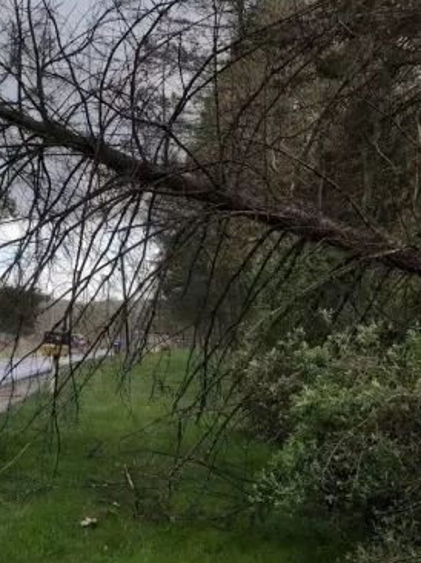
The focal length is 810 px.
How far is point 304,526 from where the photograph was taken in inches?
248

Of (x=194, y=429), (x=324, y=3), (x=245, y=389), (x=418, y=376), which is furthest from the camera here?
(x=194, y=429)

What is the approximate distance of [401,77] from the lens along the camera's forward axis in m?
4.92

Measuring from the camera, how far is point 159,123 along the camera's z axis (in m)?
2.88

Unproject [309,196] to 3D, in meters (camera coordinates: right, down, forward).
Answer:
(0.42, -0.36, 3.46)

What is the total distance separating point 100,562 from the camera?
5.51 m

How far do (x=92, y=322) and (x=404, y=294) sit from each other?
6.85ft

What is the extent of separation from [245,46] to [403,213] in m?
1.27

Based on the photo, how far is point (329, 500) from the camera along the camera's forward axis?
16.4 ft

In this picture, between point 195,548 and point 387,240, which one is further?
point 195,548

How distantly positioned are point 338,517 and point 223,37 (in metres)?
3.43

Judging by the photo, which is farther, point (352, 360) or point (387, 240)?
point (352, 360)

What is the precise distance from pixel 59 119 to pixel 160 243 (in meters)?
0.67

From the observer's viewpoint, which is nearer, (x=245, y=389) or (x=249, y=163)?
(x=249, y=163)

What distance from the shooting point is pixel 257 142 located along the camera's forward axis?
121 inches

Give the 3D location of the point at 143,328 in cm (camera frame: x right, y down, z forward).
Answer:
(-29, 20, 347)

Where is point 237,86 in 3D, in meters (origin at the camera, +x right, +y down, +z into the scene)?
(0.13, -0.92, 3.85)

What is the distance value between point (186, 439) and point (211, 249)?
6113mm

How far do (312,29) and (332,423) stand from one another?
8.37 ft

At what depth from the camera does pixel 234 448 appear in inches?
352

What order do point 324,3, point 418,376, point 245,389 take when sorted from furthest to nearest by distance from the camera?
point 245,389
point 418,376
point 324,3

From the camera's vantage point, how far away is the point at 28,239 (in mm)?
3082

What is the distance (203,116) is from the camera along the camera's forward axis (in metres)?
3.67
